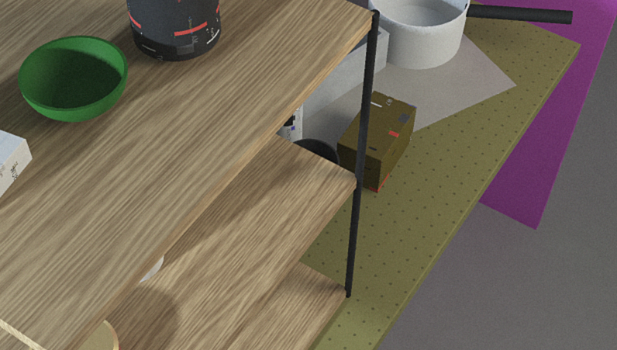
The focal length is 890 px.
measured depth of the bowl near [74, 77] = 0.77m
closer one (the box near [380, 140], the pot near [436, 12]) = the box
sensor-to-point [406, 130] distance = 1.35m
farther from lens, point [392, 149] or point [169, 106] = point [392, 149]
